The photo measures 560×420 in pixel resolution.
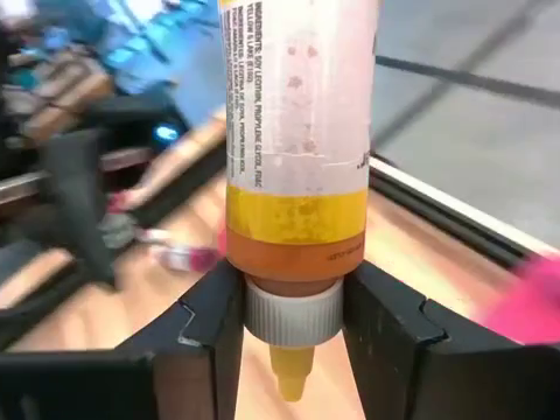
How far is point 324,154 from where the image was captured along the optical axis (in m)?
0.084

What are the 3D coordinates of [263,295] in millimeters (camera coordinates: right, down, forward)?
(-4, 21, 93)

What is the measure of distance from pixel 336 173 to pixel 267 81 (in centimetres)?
2.5

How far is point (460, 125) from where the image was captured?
1.688m

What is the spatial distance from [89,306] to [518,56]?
2.067 metres

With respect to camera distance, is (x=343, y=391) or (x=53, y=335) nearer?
(x=343, y=391)

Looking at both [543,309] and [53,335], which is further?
[53,335]

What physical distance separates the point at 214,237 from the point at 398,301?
494 millimetres

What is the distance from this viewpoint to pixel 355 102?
8.5 centimetres

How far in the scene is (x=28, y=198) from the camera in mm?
168

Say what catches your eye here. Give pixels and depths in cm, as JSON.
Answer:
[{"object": "yellow bottle", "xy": [296, 152], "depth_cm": 8.3}]

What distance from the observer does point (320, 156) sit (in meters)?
0.084

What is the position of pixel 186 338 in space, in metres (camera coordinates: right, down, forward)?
(-0.015, 0.021, 0.061)

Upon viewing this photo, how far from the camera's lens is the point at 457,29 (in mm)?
2168

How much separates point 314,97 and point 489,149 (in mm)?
1684

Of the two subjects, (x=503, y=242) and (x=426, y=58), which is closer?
(x=503, y=242)

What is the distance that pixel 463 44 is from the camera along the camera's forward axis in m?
2.052

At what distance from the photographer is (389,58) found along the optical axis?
2281mm
